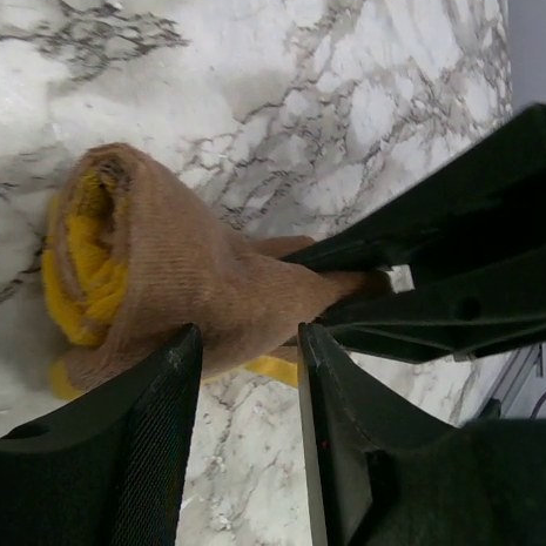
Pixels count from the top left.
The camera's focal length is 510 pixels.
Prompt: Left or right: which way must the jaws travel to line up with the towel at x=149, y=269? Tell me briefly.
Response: Left.

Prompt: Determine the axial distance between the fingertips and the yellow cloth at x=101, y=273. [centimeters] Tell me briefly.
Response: 1.5 cm or so.

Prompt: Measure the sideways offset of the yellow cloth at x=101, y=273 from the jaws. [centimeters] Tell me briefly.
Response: It's 4.3 cm left.

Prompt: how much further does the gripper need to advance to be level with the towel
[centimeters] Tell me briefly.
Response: 0.7 cm along the approach axis.

